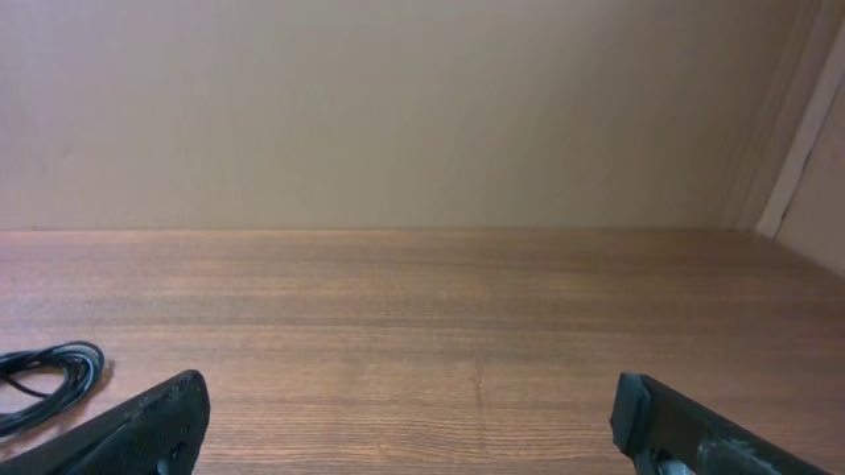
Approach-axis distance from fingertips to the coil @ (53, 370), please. 20.5 cm.
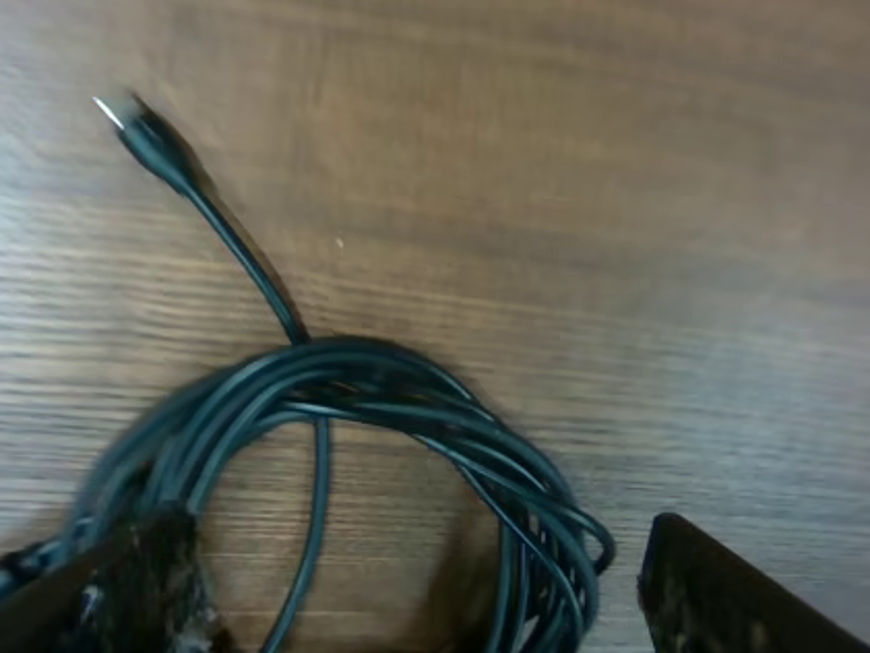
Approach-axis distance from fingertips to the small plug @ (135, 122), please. 9.1 cm.
